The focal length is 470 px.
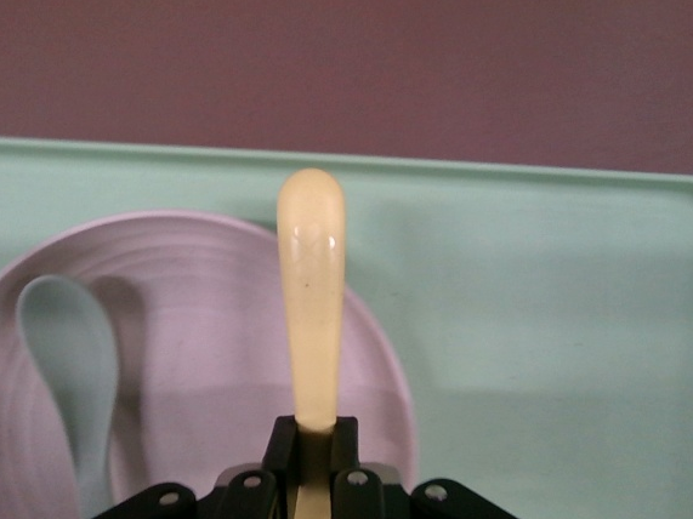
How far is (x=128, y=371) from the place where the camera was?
207 mm

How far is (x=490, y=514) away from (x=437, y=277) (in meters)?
0.120

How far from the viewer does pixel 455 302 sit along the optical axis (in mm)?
210

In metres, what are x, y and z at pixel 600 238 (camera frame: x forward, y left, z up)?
(0.210, -0.114, 0.009)

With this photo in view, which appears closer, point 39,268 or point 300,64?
point 39,268

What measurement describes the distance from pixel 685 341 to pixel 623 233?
0.058 meters

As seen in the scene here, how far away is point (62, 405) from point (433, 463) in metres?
0.164

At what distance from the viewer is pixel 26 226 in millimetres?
209

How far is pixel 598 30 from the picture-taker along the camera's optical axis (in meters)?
0.210

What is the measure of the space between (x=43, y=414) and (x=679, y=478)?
0.291m

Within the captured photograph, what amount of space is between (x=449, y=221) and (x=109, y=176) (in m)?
0.152

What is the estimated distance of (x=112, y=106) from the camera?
0.209 metres

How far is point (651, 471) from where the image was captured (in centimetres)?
21.2

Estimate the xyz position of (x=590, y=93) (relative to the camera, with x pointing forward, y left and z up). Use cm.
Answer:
(21.1, -11.0, 7.4)

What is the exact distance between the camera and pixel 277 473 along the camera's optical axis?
0.123 m

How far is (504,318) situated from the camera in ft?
0.689

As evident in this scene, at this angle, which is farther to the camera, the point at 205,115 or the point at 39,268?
the point at 205,115

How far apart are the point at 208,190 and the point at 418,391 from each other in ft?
0.425

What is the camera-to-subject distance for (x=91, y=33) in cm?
20.8

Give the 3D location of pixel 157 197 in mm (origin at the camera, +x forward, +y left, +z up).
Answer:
(209, 84, 28)
